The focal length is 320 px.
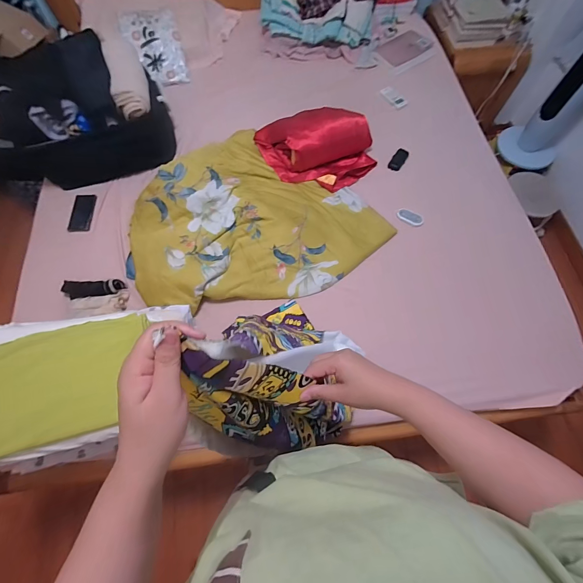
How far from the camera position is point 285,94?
60.43 inches

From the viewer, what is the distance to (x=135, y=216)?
1.12 metres

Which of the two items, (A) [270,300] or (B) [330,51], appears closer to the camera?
(A) [270,300]

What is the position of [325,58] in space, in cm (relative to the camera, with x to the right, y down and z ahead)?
(16.0, -109.9, 149.8)

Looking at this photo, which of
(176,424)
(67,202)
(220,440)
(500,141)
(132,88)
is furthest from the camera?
(500,141)

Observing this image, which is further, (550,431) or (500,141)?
(500,141)

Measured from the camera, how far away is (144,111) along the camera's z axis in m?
1.04

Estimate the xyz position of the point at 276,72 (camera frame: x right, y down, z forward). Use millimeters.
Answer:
(-70, -1034, 1500)

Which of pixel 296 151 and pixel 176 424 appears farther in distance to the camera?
pixel 296 151

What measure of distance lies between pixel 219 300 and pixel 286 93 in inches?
44.85

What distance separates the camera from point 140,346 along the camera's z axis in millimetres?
272

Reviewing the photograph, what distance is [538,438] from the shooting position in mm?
1360

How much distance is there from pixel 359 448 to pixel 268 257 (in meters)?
0.67

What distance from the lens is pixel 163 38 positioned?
1.38 meters

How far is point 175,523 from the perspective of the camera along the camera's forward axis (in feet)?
3.98

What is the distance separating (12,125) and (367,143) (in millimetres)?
1212

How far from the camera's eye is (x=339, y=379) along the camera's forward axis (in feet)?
1.40

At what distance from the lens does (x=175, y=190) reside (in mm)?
1062

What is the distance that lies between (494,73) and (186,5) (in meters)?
1.55

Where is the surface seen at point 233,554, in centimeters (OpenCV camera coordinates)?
(-5.2, 23.8, 28.8)

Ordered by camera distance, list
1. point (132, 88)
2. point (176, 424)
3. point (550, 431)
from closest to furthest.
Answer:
point (176, 424), point (132, 88), point (550, 431)

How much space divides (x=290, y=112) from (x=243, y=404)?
153.0cm

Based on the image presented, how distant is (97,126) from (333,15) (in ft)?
3.75
